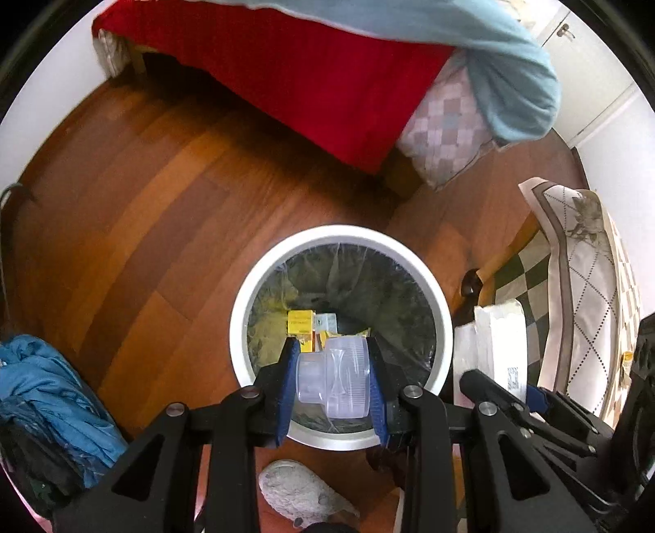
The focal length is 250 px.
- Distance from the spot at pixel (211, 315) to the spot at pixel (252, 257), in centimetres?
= 15.6
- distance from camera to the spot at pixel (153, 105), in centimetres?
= 59.1
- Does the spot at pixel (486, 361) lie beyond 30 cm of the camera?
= Nope.
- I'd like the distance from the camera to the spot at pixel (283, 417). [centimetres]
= 7.2
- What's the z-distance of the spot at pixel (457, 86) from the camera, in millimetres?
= 268
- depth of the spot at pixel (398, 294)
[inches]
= 13.2
